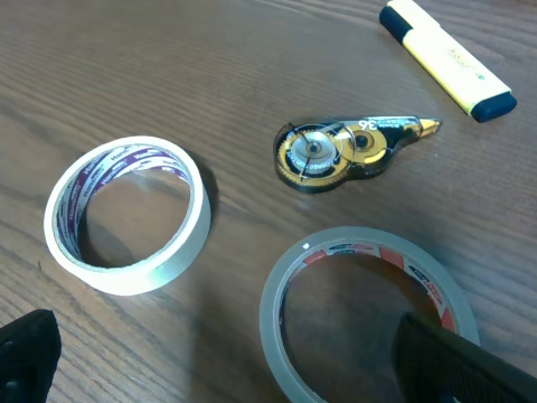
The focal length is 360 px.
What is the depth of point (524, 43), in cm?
24.4
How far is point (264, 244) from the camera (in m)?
0.200
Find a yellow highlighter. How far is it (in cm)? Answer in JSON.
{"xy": [474, 87], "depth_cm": 21.7}
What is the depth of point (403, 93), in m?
0.238
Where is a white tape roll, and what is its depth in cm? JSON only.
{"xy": [139, 152], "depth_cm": 22.7}
